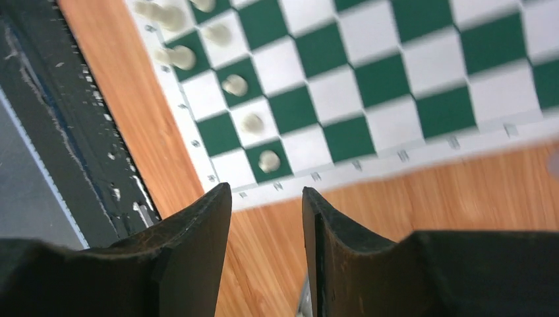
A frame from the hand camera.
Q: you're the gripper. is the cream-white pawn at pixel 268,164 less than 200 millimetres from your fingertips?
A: Yes.
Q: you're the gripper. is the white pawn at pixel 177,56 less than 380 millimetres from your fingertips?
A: Yes.
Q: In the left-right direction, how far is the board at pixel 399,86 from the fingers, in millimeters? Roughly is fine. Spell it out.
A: Right: ninety-nine millimetres.
